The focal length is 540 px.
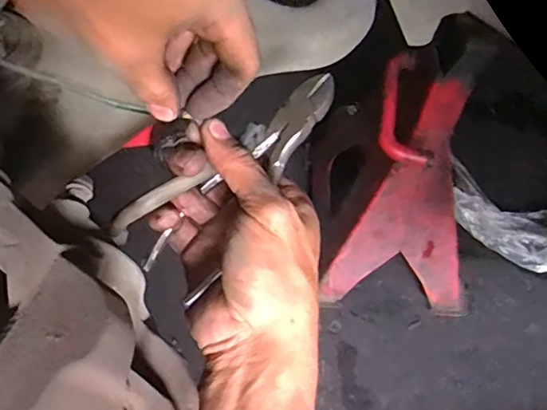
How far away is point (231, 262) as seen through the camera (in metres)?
0.26

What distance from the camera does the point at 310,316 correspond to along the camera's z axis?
0.27 m

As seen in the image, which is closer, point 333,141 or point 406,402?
point 406,402

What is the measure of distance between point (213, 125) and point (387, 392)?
0.44 meters

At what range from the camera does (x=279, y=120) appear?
1.041 ft

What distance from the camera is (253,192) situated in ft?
0.90

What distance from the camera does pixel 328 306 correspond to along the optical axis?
0.68 metres

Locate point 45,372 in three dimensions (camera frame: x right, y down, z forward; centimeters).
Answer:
(-6.8, 5.0, 16.1)

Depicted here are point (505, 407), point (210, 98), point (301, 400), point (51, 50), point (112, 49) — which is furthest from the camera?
point (505, 407)

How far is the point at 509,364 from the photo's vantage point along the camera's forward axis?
636 mm

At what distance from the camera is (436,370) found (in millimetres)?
632

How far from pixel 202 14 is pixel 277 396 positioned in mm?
173

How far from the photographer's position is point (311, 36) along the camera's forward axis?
428 millimetres

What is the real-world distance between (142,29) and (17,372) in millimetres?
134

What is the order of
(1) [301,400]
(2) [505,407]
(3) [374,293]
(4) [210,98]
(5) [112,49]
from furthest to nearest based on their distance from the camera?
(3) [374,293] → (2) [505,407] → (4) [210,98] → (1) [301,400] → (5) [112,49]

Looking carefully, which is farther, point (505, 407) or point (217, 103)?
point (505, 407)

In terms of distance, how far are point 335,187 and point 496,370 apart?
0.941 feet

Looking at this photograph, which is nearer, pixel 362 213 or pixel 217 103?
pixel 217 103

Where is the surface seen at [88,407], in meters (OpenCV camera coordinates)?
(-0.058, 0.063, 0.168)

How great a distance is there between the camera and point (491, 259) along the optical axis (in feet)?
2.37

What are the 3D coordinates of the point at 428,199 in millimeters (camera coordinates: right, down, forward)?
(164, -6, 571)

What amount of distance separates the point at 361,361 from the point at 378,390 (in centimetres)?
3.8

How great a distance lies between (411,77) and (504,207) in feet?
1.07
